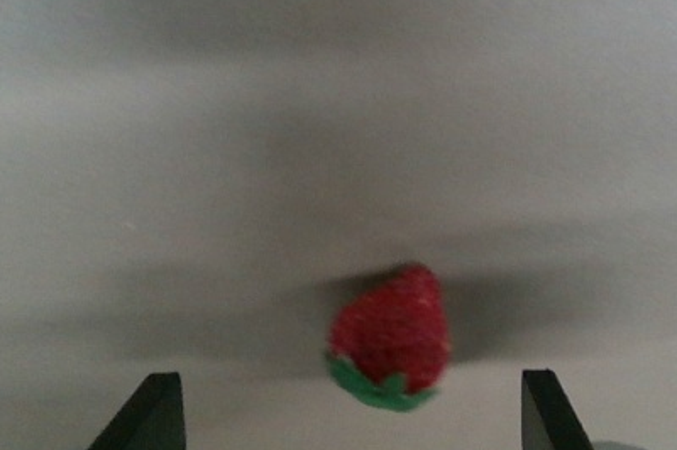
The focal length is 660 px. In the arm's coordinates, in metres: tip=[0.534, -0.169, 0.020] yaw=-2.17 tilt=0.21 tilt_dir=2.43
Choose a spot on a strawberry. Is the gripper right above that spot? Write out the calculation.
Strawberry: at (386, 356)
Going straight down, the gripper lands at: (355, 369)
Offset right in the picture ≈ 0.009 m
Offset up in the picture ≈ 0.003 m
Picture right, in the arm's axes = (cos(yaw), sin(yaw)) = (cos(-2.17), sin(-2.17)) = (-0.564, -0.826)
Picture up, in the arm's axes = (-sin(yaw), cos(yaw)) = (0.826, -0.564)
Move = offset right * picture right + offset up * picture up = 0.009 * (-0.564, -0.826) + 0.003 * (0.826, -0.564) = (-0.003, -0.009) m
New position = tip + move = (0.534, -0.169) + (-0.003, -0.009) = (0.531, -0.178) m
Distance to move = sqrt((-0.003)^2 + (-0.009)^2) = 0.009 m
Lined up (within 0.02 m)? 0.009 < 0.02, so yes
